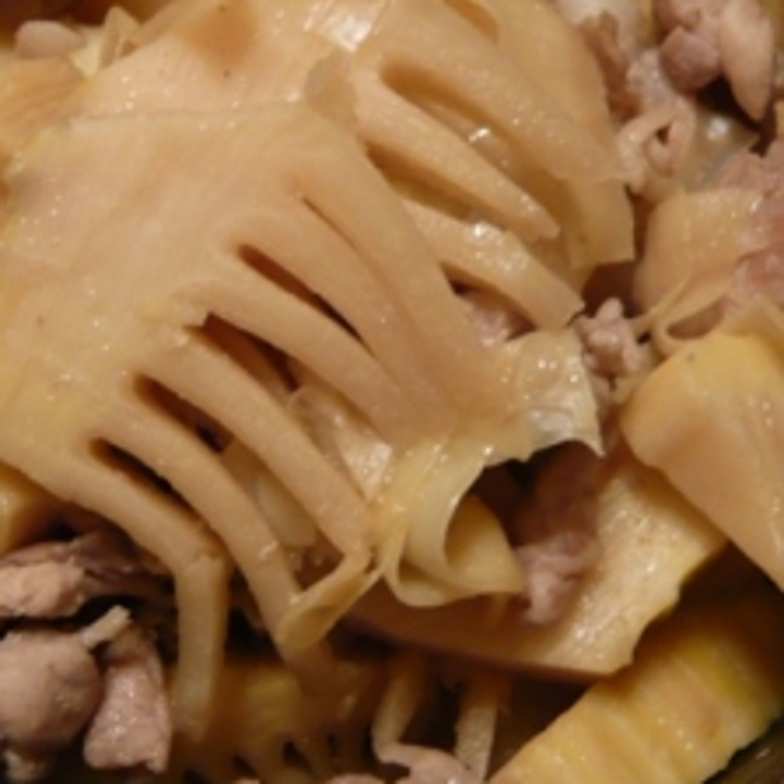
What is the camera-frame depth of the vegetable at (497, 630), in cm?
24.8
